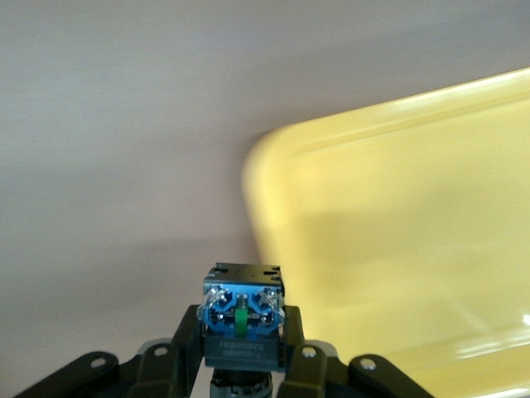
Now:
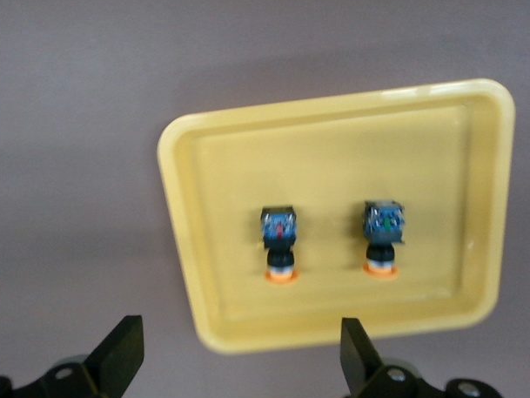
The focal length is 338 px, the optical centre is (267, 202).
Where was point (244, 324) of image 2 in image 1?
hidden
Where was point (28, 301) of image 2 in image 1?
hidden
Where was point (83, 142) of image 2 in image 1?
[133, 178]
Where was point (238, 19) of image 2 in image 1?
out of view
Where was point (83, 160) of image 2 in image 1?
[135, 203]
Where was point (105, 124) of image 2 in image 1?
[163, 149]
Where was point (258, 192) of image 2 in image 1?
[376, 219]
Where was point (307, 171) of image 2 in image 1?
[442, 183]
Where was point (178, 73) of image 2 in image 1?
[264, 66]
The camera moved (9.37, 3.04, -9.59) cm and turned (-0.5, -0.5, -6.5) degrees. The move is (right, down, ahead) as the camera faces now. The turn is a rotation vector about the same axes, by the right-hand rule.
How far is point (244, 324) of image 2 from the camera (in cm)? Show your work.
In image 1: hidden, so can't triangulate
Depth ≈ 39.7 cm
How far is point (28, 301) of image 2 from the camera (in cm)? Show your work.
In image 1: hidden, so can't triangulate
Depth ≈ 38.4 cm
